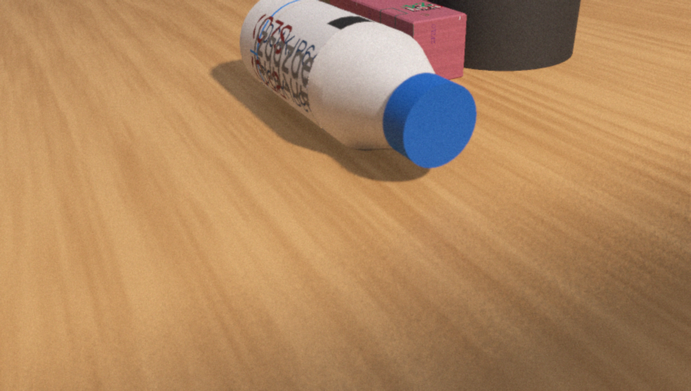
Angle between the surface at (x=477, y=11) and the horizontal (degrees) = 90
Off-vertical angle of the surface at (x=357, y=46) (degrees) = 55
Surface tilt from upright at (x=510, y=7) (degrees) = 0
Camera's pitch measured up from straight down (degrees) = 60
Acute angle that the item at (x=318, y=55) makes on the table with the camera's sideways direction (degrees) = 62
